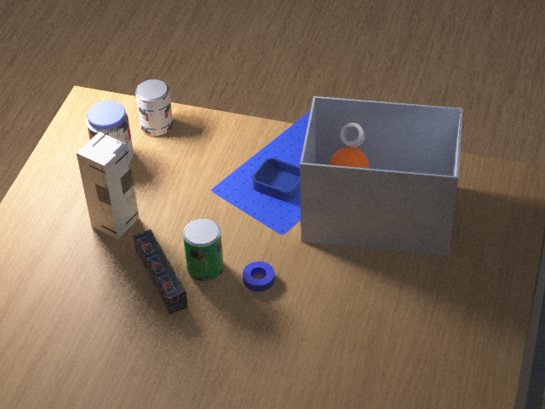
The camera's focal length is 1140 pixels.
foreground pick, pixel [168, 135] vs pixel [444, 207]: pixel [444, 207]
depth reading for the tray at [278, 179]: 2.45 meters
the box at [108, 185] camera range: 2.23 meters
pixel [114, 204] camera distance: 2.28 meters
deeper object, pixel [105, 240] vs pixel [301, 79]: pixel [301, 79]
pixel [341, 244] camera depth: 2.31 meters
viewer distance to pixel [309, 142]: 2.27 meters
